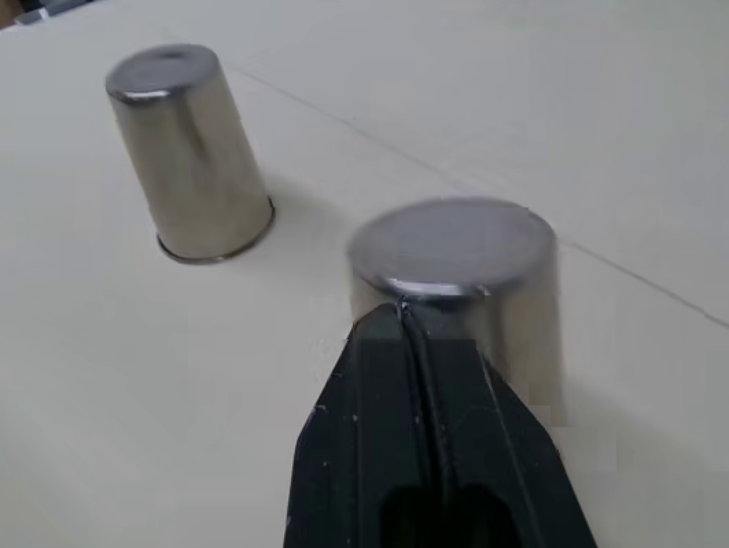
Q: camera to point 408,258 distance pls
Give it in cm. Roughly is fine.
A: 12 cm
Q: Work out how far point 251,162 is from the camera's viewpoint. Give it in cm. Roughly is fine.
A: 23 cm
Q: Which lies at the greater depth: point 372,403 or point 349,154?
A: point 349,154
Q: Could you check if point 375,381 is closer to the camera than 4.8 cm?
A: no
Q: depth from camera for point 452,453
Give it in cm. Roughly is fine.
A: 6 cm
Q: If you stretched a string from point 293,265 straight to point 251,162, how long would it be? Give it in cm. Roughly is fine.
A: 5 cm
